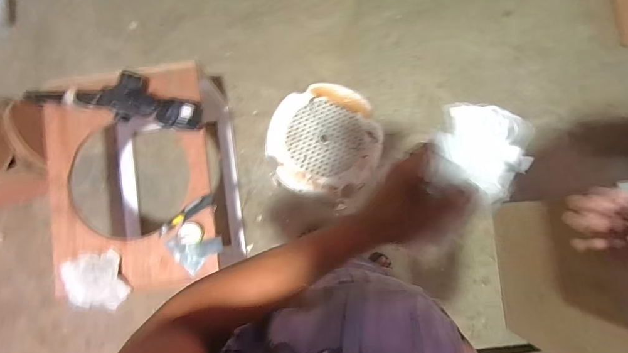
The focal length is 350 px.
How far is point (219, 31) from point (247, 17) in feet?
0.432

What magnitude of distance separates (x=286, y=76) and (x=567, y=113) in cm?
115.9

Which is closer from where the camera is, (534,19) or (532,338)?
(532,338)

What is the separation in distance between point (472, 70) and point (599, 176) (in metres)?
0.745

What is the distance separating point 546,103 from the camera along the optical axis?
1453mm

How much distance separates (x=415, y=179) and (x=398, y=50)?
4.174 ft

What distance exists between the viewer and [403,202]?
1.189 feet

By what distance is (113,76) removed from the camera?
0.954 m

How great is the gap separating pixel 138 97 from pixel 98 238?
414 millimetres

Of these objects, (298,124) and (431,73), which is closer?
(298,124)

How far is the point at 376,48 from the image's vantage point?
4.849 feet

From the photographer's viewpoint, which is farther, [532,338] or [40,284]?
[40,284]

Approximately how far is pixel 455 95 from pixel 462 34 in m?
0.277

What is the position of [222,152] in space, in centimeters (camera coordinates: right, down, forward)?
(-36.5, -9.4, 138.7)

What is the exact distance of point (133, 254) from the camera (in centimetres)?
96.6

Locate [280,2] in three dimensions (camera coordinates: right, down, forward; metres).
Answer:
(-0.142, -0.738, 1.479)

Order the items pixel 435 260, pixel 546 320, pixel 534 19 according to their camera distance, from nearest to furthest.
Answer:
pixel 546 320 < pixel 435 260 < pixel 534 19

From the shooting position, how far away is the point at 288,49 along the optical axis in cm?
146.2

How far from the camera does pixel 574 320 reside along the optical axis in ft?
3.337

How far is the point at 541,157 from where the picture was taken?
1.540 m

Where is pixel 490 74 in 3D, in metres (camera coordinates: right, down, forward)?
(0.733, -0.424, 1.467)

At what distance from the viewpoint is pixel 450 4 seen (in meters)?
1.491

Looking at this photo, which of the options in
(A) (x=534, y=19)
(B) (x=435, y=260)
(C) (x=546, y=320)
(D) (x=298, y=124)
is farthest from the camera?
(A) (x=534, y=19)
